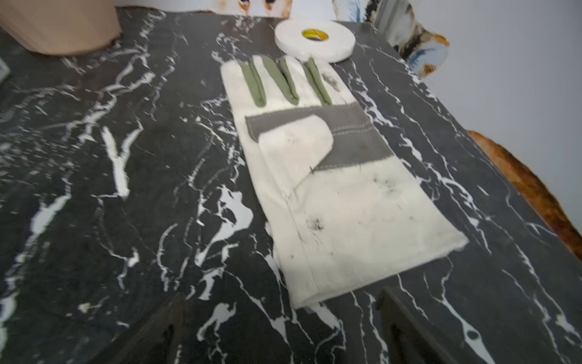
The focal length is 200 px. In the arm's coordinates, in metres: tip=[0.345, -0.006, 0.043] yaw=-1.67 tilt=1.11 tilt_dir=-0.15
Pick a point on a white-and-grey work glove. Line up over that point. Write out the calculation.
White-and-grey work glove: at (330, 189)
Where the gripper would land: (278, 311)
Error right in the picture ≈ 0.041 m
Error up in the picture ≈ 0.080 m
Picture right, in the arm's axes = (cos(yaw), sin(yaw)) = (cos(-1.67), sin(-1.67)) = (-0.099, -0.995)
Picture up, in the arm's axes = (-sin(yaw), cos(yaw)) = (0.995, -0.099)
Move = error right × picture right + error up × picture up = 0.041 × (-0.099, -0.995) + 0.080 × (0.995, -0.099) = (0.076, -0.049) m
New position = tip + move = (0.345, -0.006) + (0.076, -0.049) = (0.421, -0.055) m
Distance to move = √(0.076² + (-0.049)²) = 0.090 m
Lined up already (within 0.02 m)? 0.090 ≥ 0.02, so no
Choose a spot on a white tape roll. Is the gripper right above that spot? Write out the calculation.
White tape roll: at (314, 41)
Where the gripper would land: (278, 311)
Error right in the picture ≈ 0.048 m
Error up in the picture ≈ 0.330 m
Picture right, in the arm's axes = (cos(yaw), sin(yaw)) = (cos(-1.67), sin(-1.67)) = (-0.099, -0.995)
Picture up, in the arm's axes = (-sin(yaw), cos(yaw)) = (0.995, -0.099)
Move = error right × picture right + error up × picture up = 0.048 × (-0.099, -0.995) + 0.330 × (0.995, -0.099) = (0.324, -0.080) m
New position = tip + move = (0.345, -0.006) + (0.324, -0.080) = (0.669, -0.086) m
Distance to move = √(0.324² + (-0.080)²) = 0.334 m
Lined up (within 0.02 m)? 0.334 ≥ 0.02, so no
